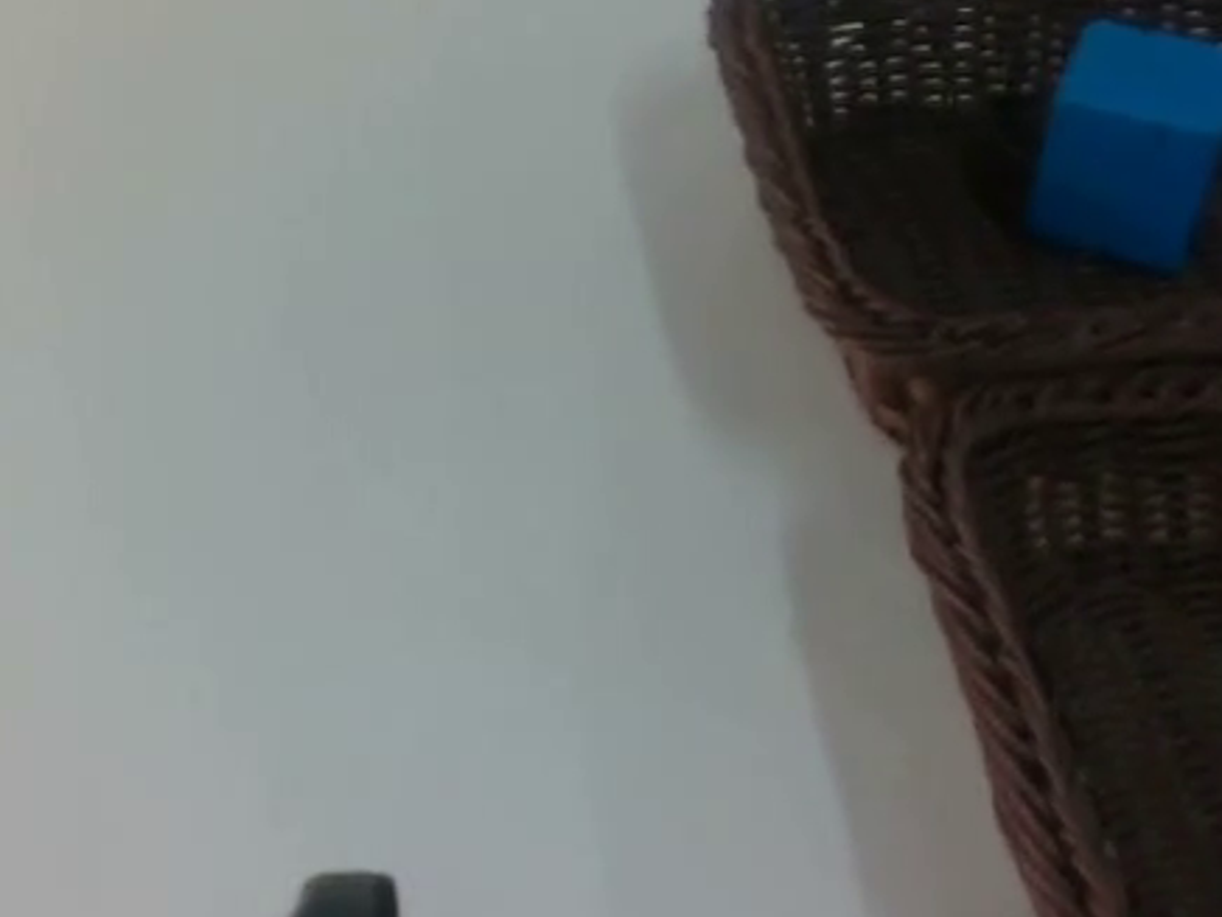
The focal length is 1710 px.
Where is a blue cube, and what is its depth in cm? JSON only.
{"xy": [1150, 99], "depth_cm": 51.6}
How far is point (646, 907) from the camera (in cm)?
42.7
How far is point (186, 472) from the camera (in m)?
0.520
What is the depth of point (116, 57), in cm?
65.5
